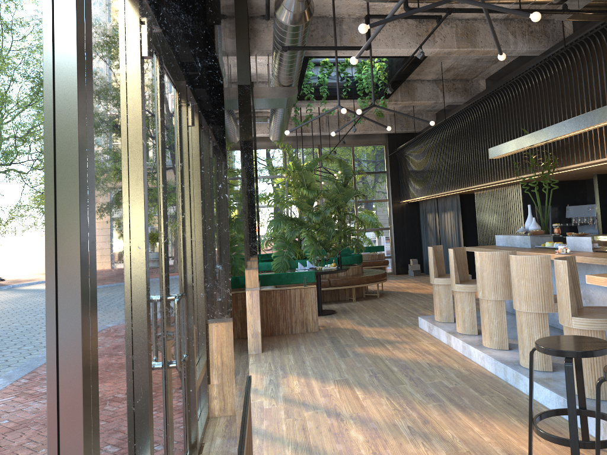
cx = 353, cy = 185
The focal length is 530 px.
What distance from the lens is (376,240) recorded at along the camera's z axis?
49.3 ft

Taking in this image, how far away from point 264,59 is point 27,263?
27.5ft

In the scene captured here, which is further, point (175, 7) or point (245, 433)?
point (245, 433)

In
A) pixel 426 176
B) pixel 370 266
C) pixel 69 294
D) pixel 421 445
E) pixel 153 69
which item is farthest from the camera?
pixel 370 266

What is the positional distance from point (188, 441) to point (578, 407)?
8.87 feet

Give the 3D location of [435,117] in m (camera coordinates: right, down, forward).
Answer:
(2.29, -1.89, 14.69)

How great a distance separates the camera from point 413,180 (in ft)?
45.0

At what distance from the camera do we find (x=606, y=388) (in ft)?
11.9

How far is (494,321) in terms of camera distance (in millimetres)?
5252

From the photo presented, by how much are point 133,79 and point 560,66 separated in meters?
6.32

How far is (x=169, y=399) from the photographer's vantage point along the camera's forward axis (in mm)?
1459

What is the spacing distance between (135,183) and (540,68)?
21.9 feet

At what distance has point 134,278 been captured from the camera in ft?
4.82

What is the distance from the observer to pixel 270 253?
14089 mm

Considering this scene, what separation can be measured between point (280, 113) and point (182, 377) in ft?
26.6

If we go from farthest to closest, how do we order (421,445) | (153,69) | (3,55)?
(421,445) > (153,69) > (3,55)

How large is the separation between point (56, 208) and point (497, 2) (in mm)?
4671

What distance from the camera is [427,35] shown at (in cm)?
776

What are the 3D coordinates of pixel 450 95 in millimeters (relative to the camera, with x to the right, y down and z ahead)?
(2070, -1930, 11235)

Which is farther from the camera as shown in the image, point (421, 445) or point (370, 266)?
point (370, 266)

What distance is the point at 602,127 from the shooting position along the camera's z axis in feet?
20.0

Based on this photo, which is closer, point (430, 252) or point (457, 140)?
point (430, 252)

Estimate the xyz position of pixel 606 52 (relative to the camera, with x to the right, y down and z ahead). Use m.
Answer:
(2.86, -1.51, 5.97)
